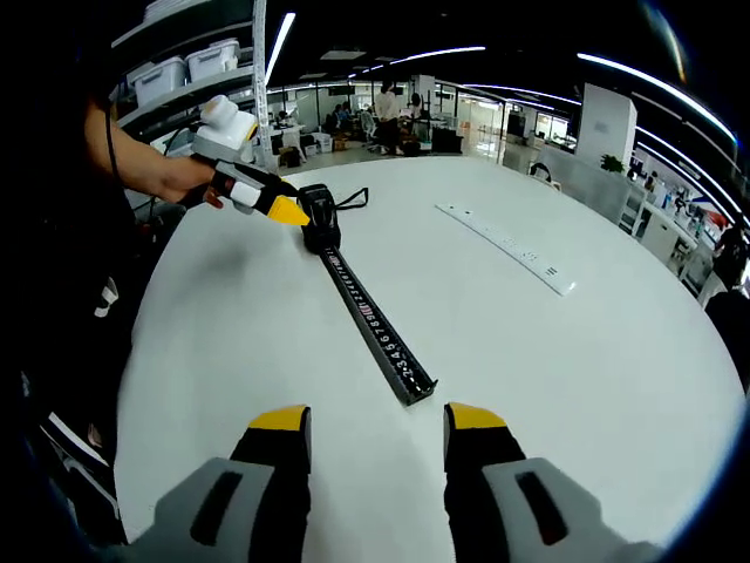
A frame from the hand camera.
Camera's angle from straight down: 50°
